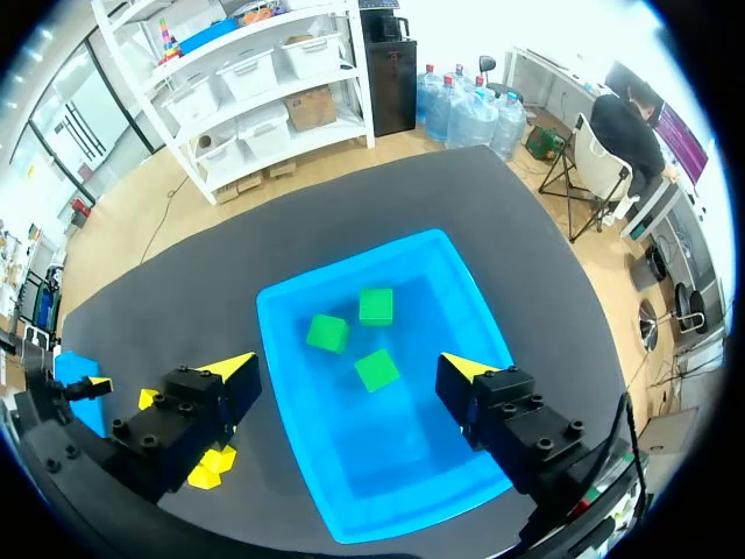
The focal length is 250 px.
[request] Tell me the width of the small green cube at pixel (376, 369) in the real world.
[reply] 3 cm
